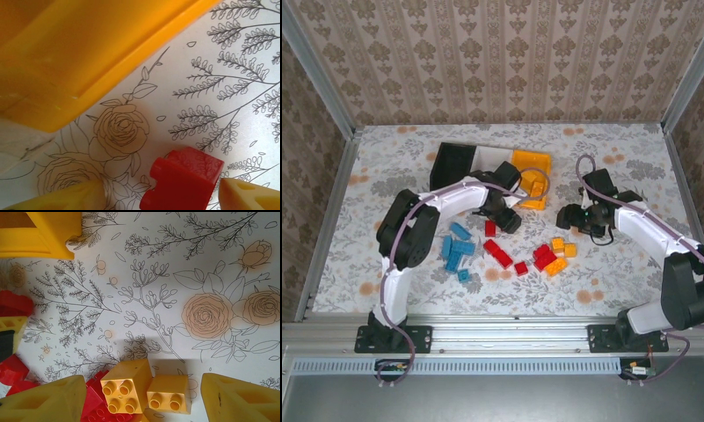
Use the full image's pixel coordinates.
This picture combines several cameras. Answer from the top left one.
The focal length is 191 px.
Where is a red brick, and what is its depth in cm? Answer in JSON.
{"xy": [182, 188], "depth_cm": 6.9}
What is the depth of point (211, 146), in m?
0.099
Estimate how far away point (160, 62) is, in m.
0.089
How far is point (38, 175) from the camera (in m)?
0.097
